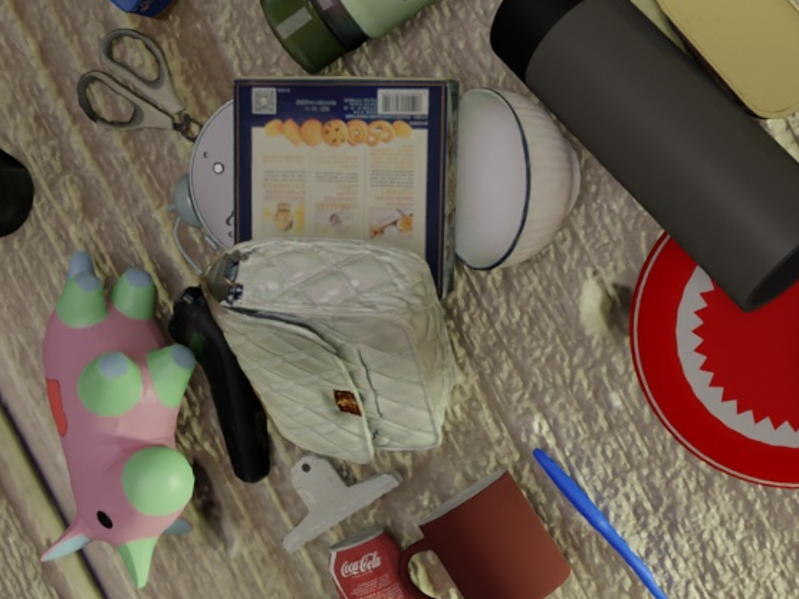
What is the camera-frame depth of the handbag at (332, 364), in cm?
86.0
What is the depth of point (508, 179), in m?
0.83
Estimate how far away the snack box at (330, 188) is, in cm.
87.0
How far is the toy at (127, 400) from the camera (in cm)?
95.7
